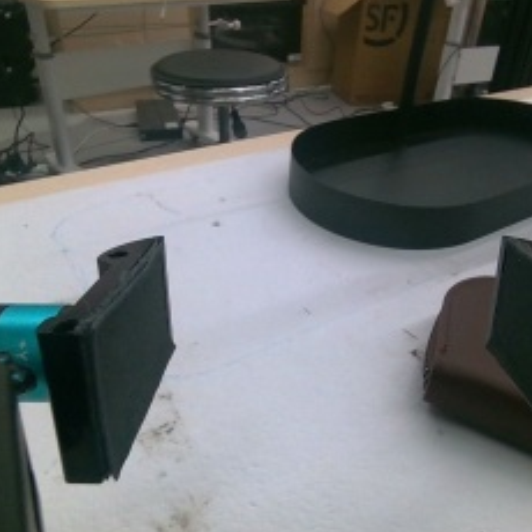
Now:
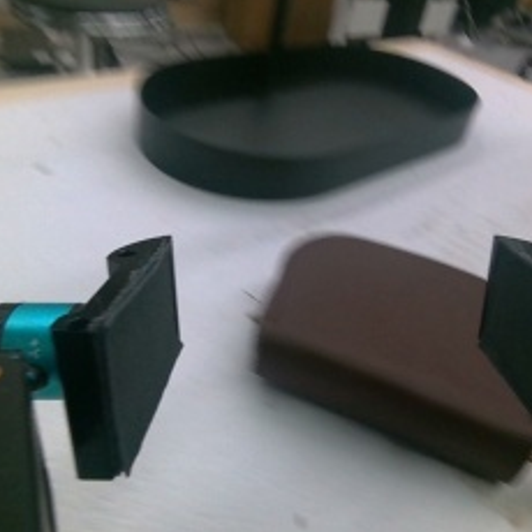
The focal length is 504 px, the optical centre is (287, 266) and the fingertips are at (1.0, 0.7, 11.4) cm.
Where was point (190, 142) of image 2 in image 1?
[339, 195]
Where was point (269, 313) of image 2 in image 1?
[428, 348]
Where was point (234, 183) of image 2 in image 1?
[382, 233]
